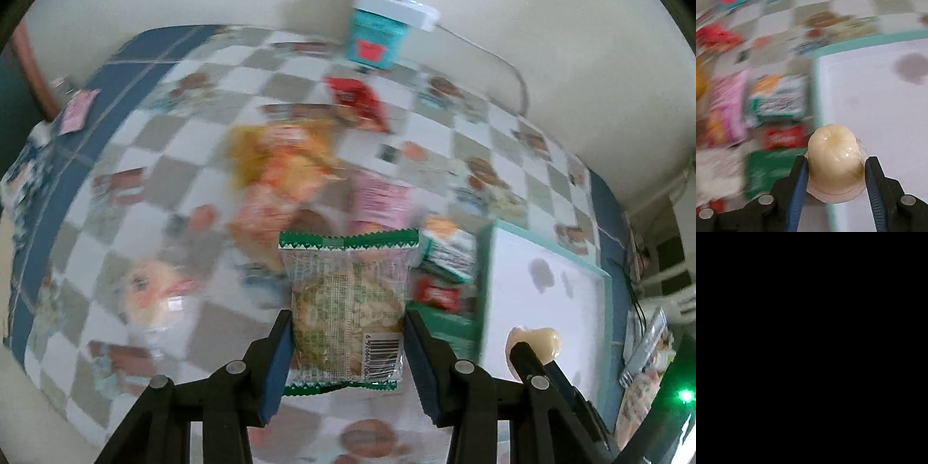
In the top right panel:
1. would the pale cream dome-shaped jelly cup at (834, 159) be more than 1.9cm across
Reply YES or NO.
YES
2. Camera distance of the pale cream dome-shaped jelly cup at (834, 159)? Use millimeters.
97
